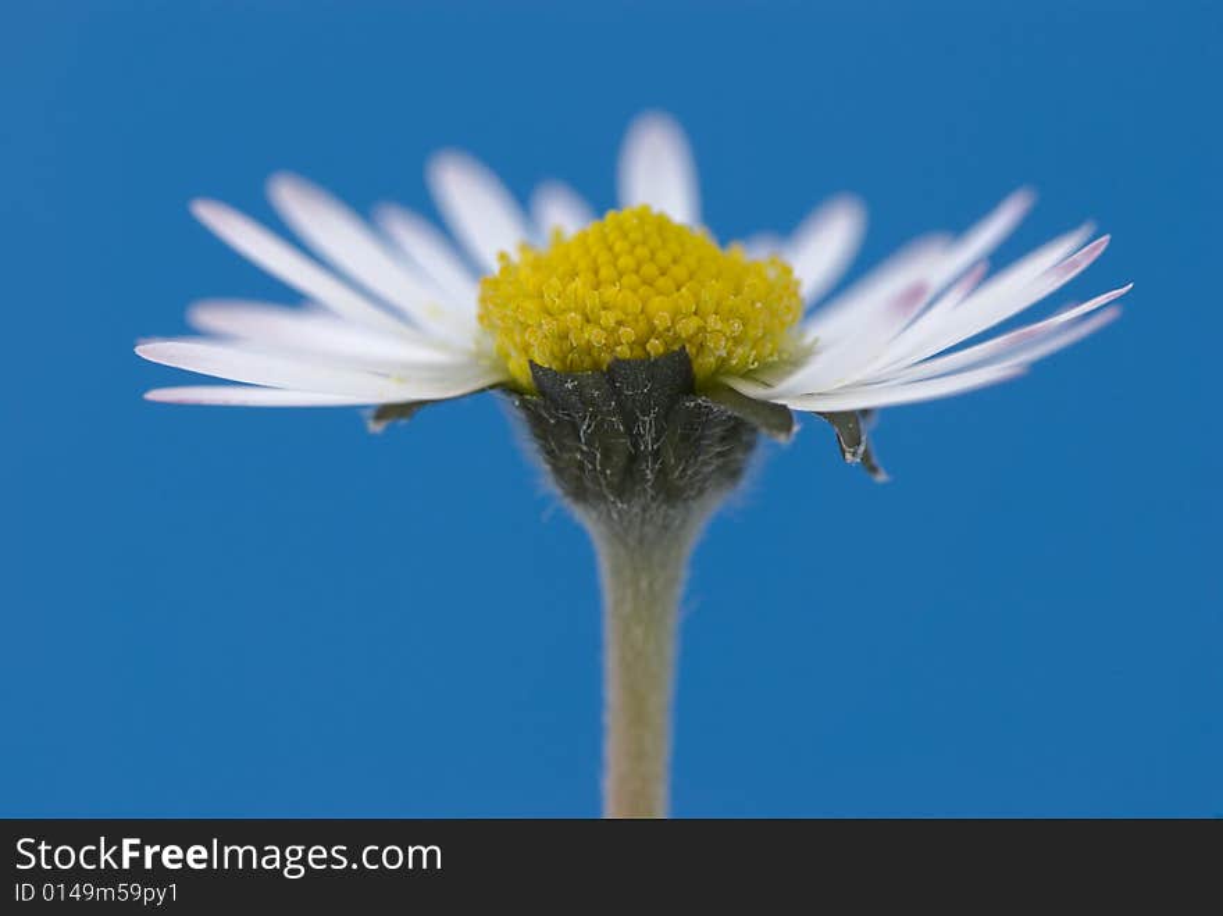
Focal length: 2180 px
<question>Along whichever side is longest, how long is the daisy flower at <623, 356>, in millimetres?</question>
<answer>23 millimeters.</answer>
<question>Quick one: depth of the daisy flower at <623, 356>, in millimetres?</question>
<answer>49 millimeters.</answer>
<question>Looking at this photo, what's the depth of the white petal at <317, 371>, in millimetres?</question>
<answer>50 millimeters.</answer>
